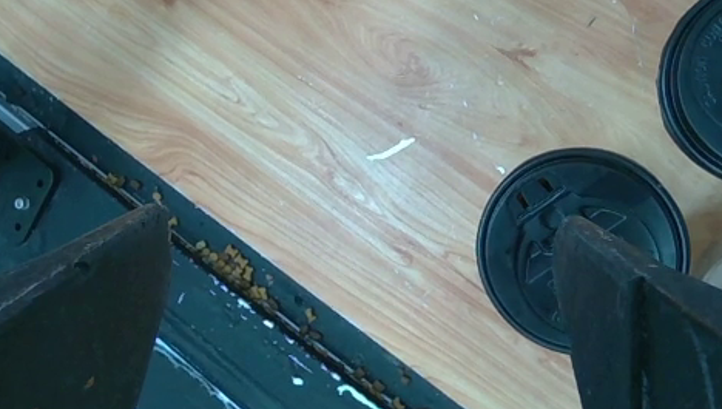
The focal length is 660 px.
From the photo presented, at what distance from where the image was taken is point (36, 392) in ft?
0.319

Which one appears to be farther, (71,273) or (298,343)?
(298,343)

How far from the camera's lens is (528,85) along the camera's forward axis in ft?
1.298

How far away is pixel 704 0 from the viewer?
25.9cm

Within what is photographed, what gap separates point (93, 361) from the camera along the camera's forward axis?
0.114 meters

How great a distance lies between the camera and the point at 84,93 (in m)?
0.514

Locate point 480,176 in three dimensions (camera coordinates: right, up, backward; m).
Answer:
(0.074, 0.018, -0.409)

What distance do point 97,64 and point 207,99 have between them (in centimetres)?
10.3

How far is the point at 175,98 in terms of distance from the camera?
485 mm

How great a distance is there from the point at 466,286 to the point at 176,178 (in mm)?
223

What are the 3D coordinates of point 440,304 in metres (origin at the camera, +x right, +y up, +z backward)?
(0.050, -0.062, -0.422)

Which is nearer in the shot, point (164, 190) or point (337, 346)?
point (337, 346)

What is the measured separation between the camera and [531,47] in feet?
1.291

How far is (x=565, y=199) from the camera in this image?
277 mm

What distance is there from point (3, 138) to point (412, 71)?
335mm

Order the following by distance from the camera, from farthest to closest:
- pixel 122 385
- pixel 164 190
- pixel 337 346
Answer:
pixel 164 190 → pixel 337 346 → pixel 122 385

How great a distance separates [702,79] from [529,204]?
8.6cm

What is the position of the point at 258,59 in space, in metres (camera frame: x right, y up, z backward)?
(-0.072, 0.102, -0.459)

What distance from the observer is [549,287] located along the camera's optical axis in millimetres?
283

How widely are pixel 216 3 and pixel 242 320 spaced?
0.739 feet

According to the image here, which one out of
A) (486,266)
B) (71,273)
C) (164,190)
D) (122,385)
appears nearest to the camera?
(71,273)

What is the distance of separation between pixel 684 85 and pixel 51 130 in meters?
0.483

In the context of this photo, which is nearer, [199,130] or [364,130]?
[364,130]
